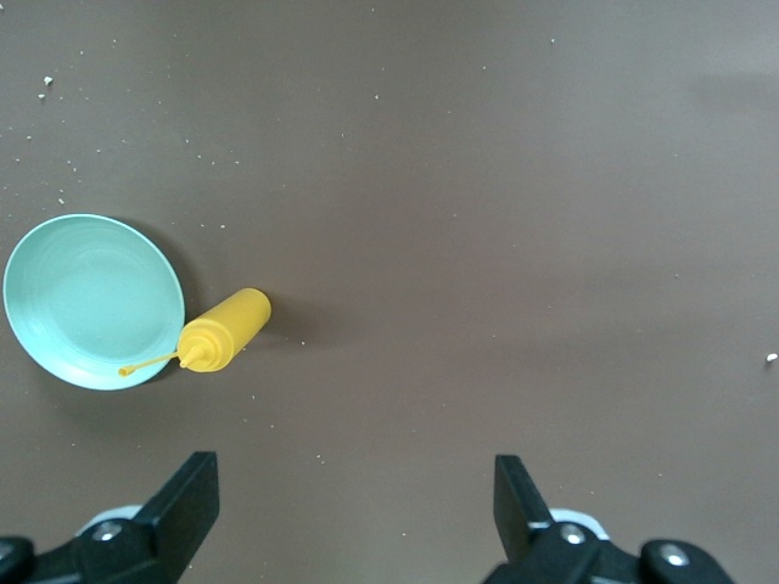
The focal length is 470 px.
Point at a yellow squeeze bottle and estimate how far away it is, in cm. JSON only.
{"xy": [212, 340], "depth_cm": 38.9}
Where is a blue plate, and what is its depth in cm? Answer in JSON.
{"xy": [93, 298], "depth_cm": 53.1}
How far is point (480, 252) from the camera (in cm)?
51.8
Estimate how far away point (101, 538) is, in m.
0.102
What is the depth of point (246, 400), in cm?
56.0
